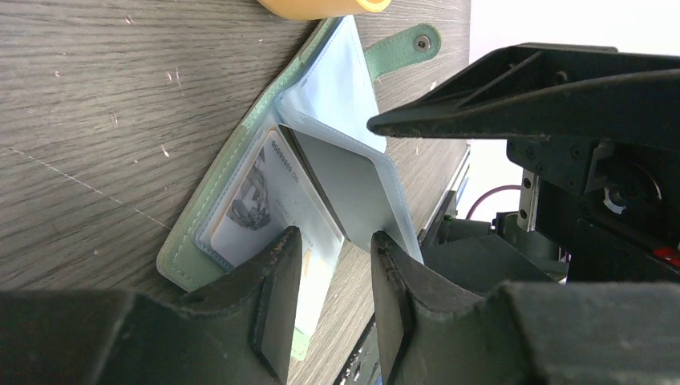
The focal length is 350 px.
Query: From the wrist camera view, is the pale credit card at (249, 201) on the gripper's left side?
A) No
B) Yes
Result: B
